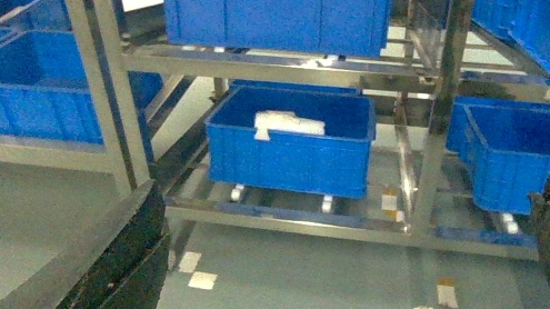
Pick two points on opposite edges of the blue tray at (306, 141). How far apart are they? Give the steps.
Actual size ~ 40.6 cm
Endpoints: (207, 130), (369, 148)
Apparent size = sqrt((369 - 207)**2 + (148 - 130)**2) = 163 px
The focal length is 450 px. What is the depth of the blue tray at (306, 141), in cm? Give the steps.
Distance from the camera = focal length * actual size / apparent size = 450 * 40.6 / 163 = 112.1 cm
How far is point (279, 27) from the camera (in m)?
0.89
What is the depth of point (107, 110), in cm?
101.0
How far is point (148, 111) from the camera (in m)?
1.25
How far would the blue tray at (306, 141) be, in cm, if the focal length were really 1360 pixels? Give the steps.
Distance from the camera = focal length * actual size / apparent size = 1360 * 40.6 / 163 = 338.7 cm
